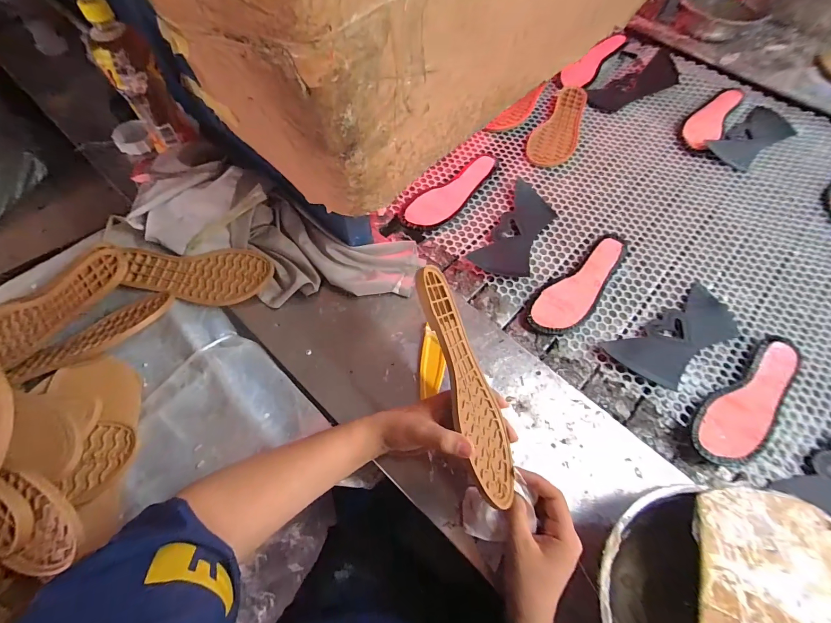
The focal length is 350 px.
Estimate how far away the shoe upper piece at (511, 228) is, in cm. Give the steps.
Endpoints: (535, 190), (481, 270)
Actual size ≈ 16.1 cm
Size in pixels = √((535 - 481)² + (270 - 190)²) = 97 px
Depth = focal length × actual size / size in pixels = 350 × 16.1 / 97 = 58.1 cm
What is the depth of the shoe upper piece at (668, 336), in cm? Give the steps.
Endpoints: (629, 370), (727, 306)
Actual size ≈ 16.9 cm
Size in pixels = √((727 - 629)² + (370 - 306)²) = 117 px
Depth = focal length × actual size / size in pixels = 350 × 16.9 / 117 = 50.6 cm
